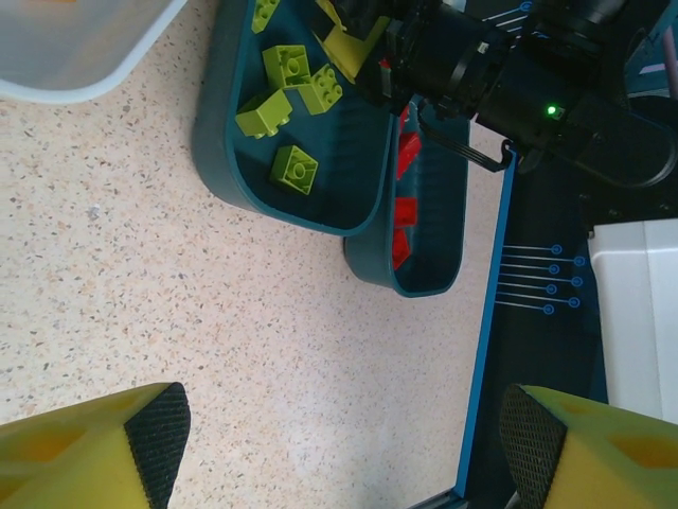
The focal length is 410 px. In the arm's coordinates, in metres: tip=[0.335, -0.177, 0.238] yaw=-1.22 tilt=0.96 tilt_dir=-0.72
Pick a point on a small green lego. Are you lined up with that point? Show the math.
Small green lego: pixel (323, 92)
Spot straight below the gripper: (43, 295)
Error right in the picture ≈ 0.210 m
Error up in the picture ≈ 0.158 m
Picture right, in the arm's axes = (cos(yaw), sin(yaw)) = (cos(-1.22), sin(-1.22)) = (0.344, -0.939)
Picture up, in the arm's axes = (-sin(yaw), cos(yaw)) = (0.939, 0.344)
Move = error right * picture right + error up * picture up = 0.210 * (0.344, -0.939) + 0.158 * (0.939, 0.344) = (0.221, -0.143) m
Target = tip + move = (0.335, -0.177) + (0.221, -0.143) = (0.556, -0.320) m
Length of the move = sqrt(0.221^2 + (-0.143)^2) = 0.263 m
Lined up (within 0.02 m)? 0.263 >= 0.02, so no
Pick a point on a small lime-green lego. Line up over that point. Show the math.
Small lime-green lego: pixel (295, 169)
Spot straight below the gripper: (43, 295)
Error right in the picture ≈ 0.181 m
Error up in the picture ≈ 0.088 m
Picture right, in the arm's axes = (cos(yaw), sin(yaw)) = (cos(-1.22), sin(-1.22)) = (0.344, -0.939)
Picture up, in the arm's axes = (-sin(yaw), cos(yaw)) = (0.939, 0.344)
Move = error right * picture right + error up * picture up = 0.181 * (0.344, -0.939) + 0.088 * (0.939, 0.344) = (0.145, -0.140) m
Target = tip + move = (0.335, -0.177) + (0.145, -0.140) = (0.480, -0.317) m
Length of the move = sqrt(0.145^2 + (-0.140)^2) = 0.202 m
Lined up already (within 0.02 m)? 0.202 >= 0.02, so no
